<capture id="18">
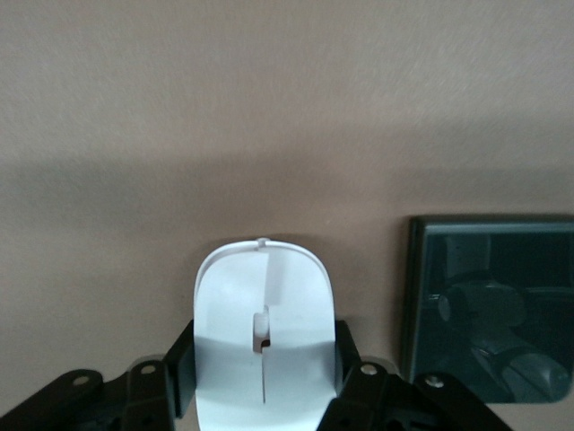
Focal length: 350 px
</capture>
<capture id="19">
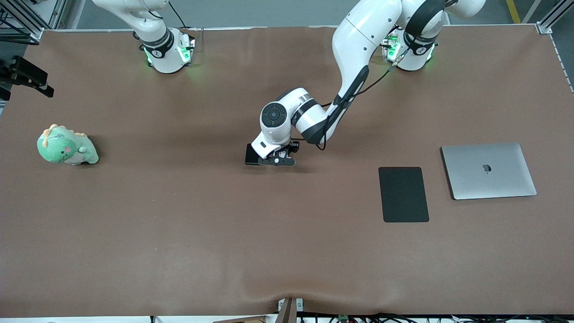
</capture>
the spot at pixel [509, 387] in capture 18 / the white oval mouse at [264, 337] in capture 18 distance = 4.3 in
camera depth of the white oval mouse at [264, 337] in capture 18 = 5.4 in
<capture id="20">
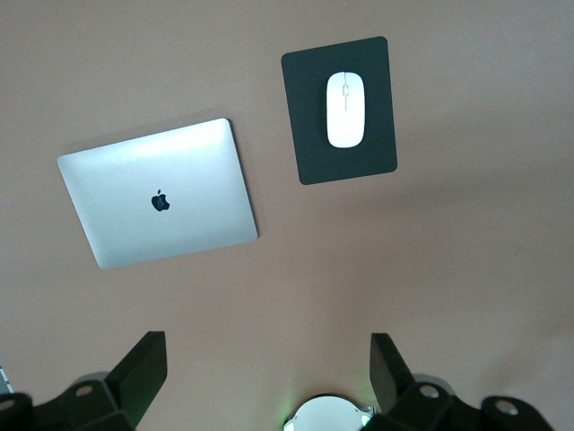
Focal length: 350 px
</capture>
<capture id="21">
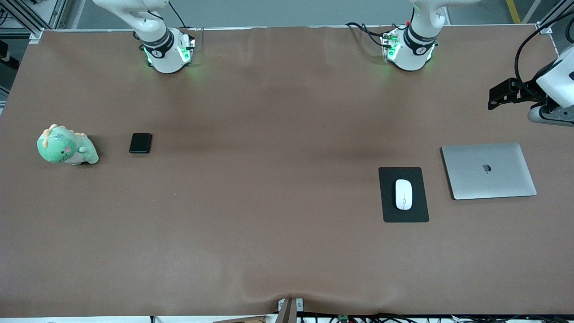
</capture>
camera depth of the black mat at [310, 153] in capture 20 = 22.8 in
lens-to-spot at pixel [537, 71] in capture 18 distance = 5.2 in
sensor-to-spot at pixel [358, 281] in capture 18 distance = 6.0 in
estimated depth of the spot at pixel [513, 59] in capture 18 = 5.1 in
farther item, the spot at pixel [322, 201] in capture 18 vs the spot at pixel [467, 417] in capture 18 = the spot at pixel [322, 201] in capture 18
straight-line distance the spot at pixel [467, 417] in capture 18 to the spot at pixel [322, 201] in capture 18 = 3.4 in
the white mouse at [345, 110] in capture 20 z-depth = 21.0 in
